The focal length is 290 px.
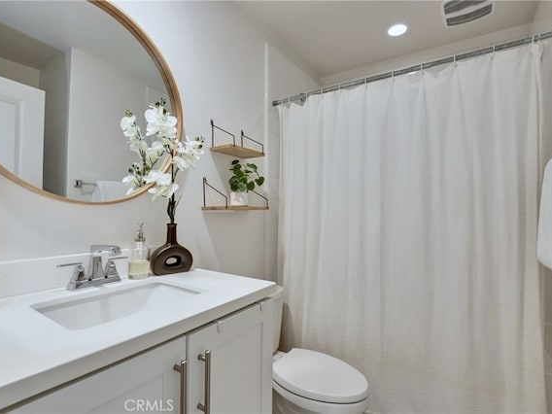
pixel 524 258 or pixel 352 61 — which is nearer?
pixel 524 258

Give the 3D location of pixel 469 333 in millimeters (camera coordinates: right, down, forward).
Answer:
(944, 618, 1436)

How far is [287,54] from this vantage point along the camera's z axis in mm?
2211

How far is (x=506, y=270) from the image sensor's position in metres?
1.36

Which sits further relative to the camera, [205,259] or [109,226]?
[205,259]

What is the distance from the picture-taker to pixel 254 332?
0.93m

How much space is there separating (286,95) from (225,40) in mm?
650

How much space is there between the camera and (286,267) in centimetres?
190

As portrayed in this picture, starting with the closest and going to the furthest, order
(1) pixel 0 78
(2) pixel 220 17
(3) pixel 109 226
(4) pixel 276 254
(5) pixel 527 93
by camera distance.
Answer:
(1) pixel 0 78 → (3) pixel 109 226 → (5) pixel 527 93 → (2) pixel 220 17 → (4) pixel 276 254

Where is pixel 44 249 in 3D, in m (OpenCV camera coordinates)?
(-0.74, 0.13, 0.91)

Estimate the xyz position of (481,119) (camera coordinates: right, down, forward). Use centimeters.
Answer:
(100, -43, 144)

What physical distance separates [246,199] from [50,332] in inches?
44.0

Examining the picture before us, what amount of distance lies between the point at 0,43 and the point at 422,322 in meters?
2.05

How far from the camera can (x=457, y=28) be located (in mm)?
2032

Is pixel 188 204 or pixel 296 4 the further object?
pixel 296 4

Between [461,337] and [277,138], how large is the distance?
1.58m

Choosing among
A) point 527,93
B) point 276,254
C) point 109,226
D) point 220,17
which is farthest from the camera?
point 276,254

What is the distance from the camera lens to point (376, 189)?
1649 millimetres

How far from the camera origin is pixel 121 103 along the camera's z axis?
115 centimetres

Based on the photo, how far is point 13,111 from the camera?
87 cm

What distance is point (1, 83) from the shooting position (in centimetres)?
86

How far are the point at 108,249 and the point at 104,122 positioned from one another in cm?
48

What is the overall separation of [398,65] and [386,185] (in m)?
1.36
